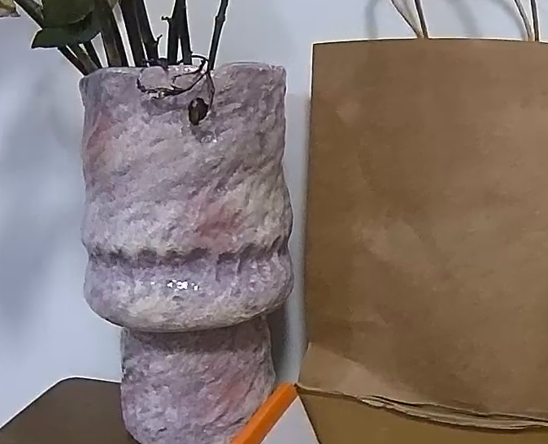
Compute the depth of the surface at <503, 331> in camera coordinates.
32.7 centimetres from the camera.
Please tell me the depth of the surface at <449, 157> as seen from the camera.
The surface at <449, 157> sits about 34.1 centimetres away.
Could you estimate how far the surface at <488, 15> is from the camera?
37.3 centimetres from the camera.
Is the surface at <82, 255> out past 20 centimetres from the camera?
Yes.
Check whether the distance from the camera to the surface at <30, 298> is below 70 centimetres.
Yes.
